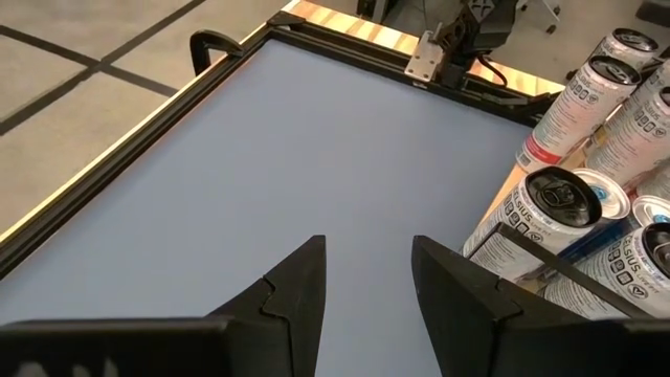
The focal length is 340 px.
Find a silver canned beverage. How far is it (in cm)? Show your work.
Location: (603, 83)
Edge pixels: (521, 165), (623, 62)
Apparent span = sqrt((623 - 521)^2 + (165 - 62)^2) = 145 px
Actual span: about 17.3 cm
Depth = focal length * actual span / apparent span = 340 * 17.3 / 145 = 40.6 cm
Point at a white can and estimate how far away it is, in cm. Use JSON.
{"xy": [633, 150], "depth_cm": 40.5}
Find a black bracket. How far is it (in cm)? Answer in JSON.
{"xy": [207, 40], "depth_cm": 59.0}
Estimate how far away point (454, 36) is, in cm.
59.3
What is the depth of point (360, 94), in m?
0.63
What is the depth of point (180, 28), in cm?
208.8
